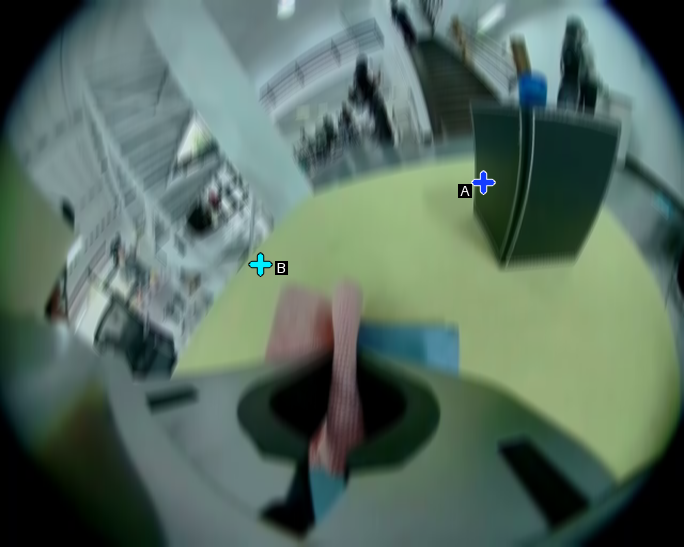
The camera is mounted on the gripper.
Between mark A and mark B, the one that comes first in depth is mark A.
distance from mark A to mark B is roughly 34.0 cm
